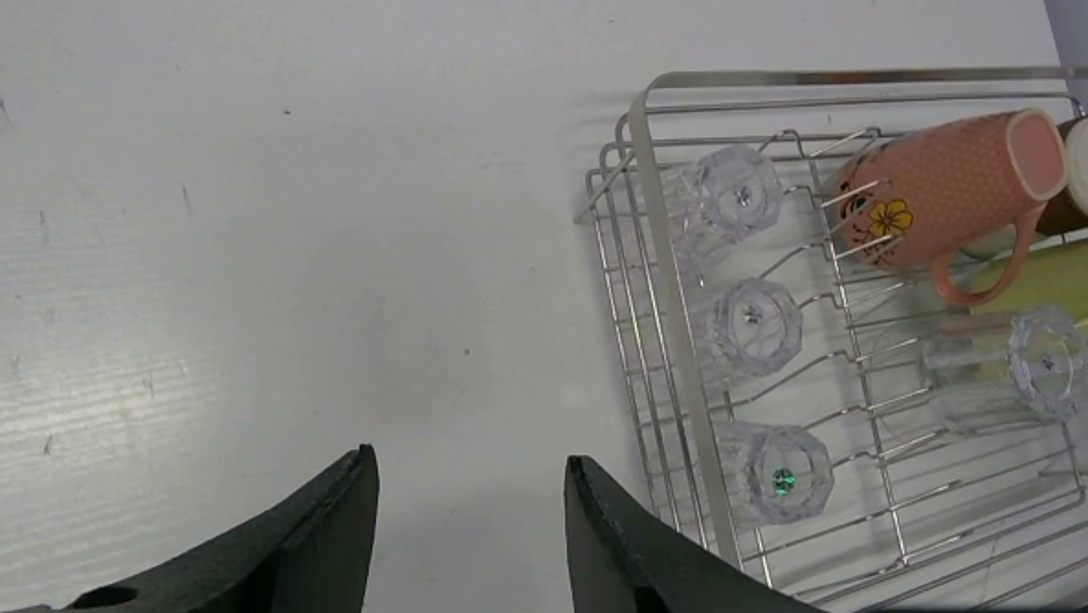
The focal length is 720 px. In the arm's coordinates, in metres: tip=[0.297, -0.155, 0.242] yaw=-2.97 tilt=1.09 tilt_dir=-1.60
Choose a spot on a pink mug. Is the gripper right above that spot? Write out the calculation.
Pink mug: pixel (967, 177)
Going straight down, the gripper lands at: (320, 490)
Error right in the picture ≈ 0.328 m
Error up in the picture ≈ 0.177 m
Picture right, in the arm's axes = (cos(yaw), sin(yaw)) = (cos(-2.97), sin(-2.97)) = (-0.985, -0.171)
Picture up, in the arm's axes = (-sin(yaw), cos(yaw)) = (0.171, -0.985)
Move = error right * picture right + error up * picture up = 0.328 * (-0.985, -0.171) + 0.177 * (0.171, -0.985) = (-0.293, -0.230) m
Goal = tip + move = (0.297, -0.155) + (-0.293, -0.230) = (0.004, -0.385) m
Length of the move = sqrt((-0.293)^2 + (-0.230)^2) = 0.372 m
Lined up (within 0.02 m)? 0.372 >= 0.02, so no
